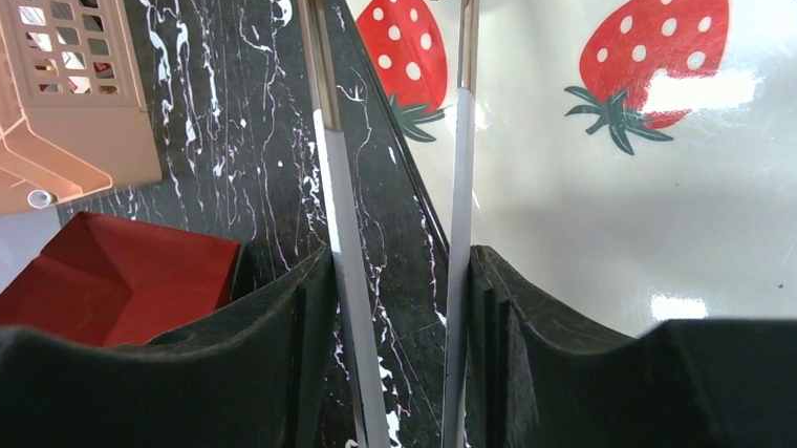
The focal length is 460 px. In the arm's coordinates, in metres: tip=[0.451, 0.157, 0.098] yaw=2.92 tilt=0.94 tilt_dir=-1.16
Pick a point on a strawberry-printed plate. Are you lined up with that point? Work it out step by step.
Strawberry-printed plate: at (673, 156)
Spot straight below the gripper: (403, 253)
Offset right in the image ≈ 0.064 m
Offset up in the image ≈ 0.030 m
Image right, in the arm's axes = (cos(yaw), sin(yaw)) = (cos(2.92), sin(2.92)) = (-0.976, 0.220)
Image up, in the arm's axes = (-sin(yaw), cos(yaw)) = (-0.220, -0.976)
Move = offset right × image right + offset up × image up = 0.064 × (-0.976, 0.220) + 0.030 × (-0.220, -0.976) = (-0.069, -0.015) m
New position = tip + move = (0.451, 0.157) + (-0.069, -0.015) = (0.382, 0.142) m
Distance to move = √((-0.069)² + (-0.015)²) = 0.071 m
Lined up (within 0.02 m)? 0.071 ≥ 0.02, so no
